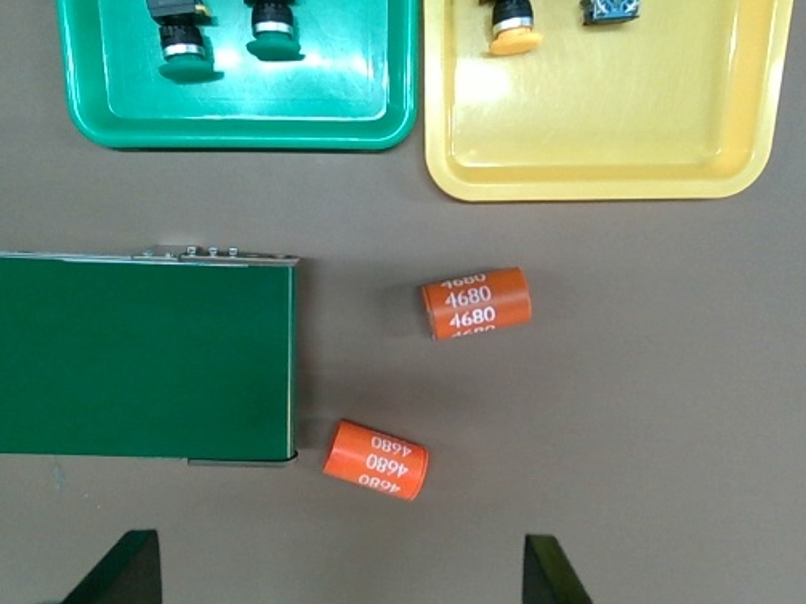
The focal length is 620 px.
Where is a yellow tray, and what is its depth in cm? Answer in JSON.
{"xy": [652, 106], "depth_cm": 48.2}
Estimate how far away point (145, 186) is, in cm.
48.4
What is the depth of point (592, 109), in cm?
48.2
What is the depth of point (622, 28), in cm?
46.7
